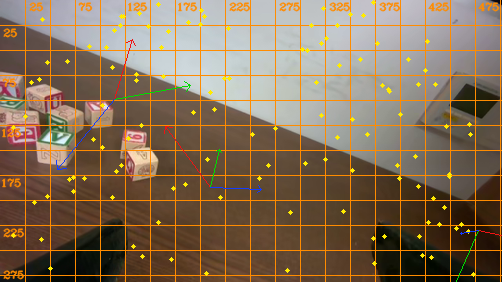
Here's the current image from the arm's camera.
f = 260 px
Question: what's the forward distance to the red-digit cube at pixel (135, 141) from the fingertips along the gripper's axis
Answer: Approximately 243 millimetres

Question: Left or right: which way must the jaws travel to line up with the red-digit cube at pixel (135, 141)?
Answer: Left

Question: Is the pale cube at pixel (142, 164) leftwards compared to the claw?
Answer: Yes

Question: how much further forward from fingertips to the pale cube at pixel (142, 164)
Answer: Approximately 205 millimetres

